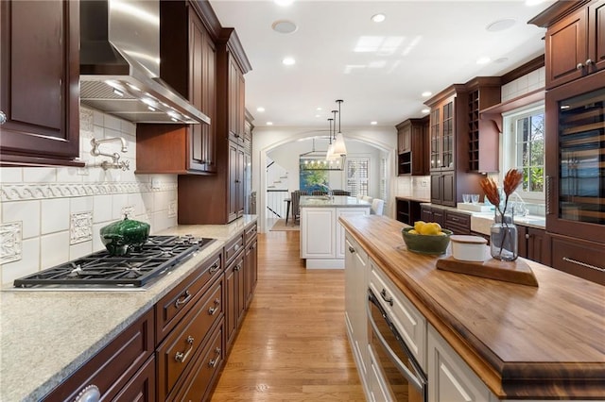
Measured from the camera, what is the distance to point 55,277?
1.19 metres

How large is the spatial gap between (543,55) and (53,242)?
15.4ft

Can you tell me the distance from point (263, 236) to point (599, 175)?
603cm

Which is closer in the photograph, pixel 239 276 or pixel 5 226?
pixel 5 226

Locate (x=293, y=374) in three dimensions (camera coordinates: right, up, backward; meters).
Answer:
(-0.06, -1.19, -2.08)

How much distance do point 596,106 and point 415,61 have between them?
1924 millimetres

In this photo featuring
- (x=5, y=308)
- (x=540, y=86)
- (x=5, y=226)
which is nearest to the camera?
(x=5, y=308)

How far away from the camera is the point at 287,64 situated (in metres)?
3.68

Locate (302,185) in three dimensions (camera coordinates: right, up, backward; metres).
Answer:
(-0.02, 0.58, -11.38)

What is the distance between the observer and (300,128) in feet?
25.1

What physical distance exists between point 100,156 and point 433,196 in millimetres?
5088

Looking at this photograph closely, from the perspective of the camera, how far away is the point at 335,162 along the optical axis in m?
11.2

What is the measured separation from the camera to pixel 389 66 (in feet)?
12.3

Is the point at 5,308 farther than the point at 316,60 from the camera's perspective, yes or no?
No

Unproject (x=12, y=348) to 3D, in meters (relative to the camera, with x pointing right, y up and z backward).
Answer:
(-0.67, -0.34, -0.71)

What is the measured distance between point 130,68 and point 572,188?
301 cm

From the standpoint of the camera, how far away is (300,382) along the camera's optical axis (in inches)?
78.4

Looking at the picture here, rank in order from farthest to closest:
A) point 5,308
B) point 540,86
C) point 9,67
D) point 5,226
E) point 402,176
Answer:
point 402,176
point 540,86
point 5,226
point 5,308
point 9,67

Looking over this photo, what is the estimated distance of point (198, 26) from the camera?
93.7 inches

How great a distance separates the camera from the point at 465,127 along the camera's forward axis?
4.60 m

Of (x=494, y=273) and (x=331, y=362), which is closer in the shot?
(x=494, y=273)

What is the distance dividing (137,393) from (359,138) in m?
7.44

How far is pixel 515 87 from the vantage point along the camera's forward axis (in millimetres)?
3969
